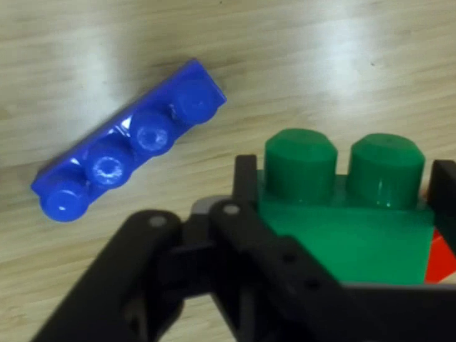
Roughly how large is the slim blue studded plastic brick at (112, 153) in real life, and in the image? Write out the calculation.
True size ~ 12.4 cm
Edge pixels: (41, 207), (212, 79)
Size in pixels = sqrt((212 - 41)**2 + (207 - 79)**2) = 214 px
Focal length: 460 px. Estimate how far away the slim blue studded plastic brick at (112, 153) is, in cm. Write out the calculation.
Distance from the camera = focal length * true size / size in pixels = 460 * 12.4 / 214 = 26.7 cm
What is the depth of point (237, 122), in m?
0.324
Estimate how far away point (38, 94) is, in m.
0.284
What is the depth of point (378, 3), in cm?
32.6
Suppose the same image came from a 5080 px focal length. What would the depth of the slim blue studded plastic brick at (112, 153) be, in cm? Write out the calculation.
Distance from the camera = focal length * true size / size in pixels = 5080 * 12.4 / 214 = 294.4 cm
